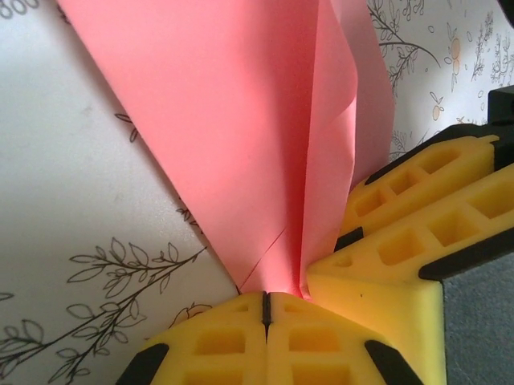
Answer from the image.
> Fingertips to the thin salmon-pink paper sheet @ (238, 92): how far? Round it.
Around 6 centimeters to the thin salmon-pink paper sheet @ (238, 92).
